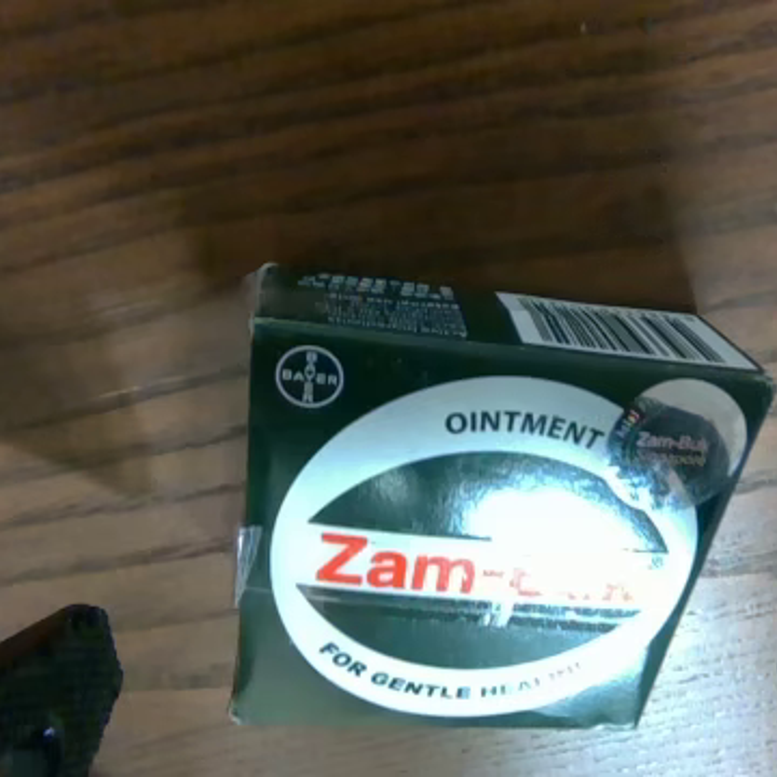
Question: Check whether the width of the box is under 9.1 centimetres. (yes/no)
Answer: Yes.

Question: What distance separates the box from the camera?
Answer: 8.1 centimetres.

